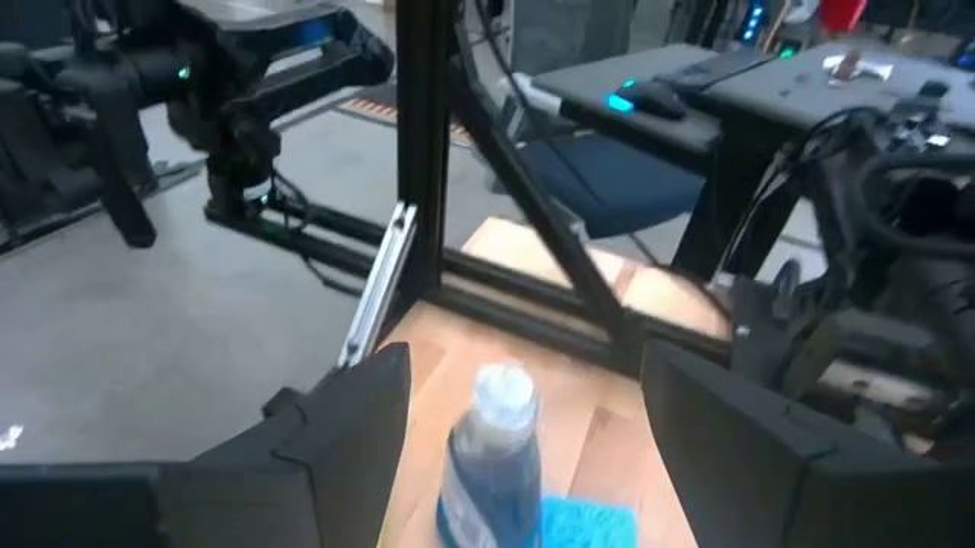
**Is the small blue bottle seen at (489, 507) at a distance of less than 0.2 metres from the tips of the gripper fingers?**
yes

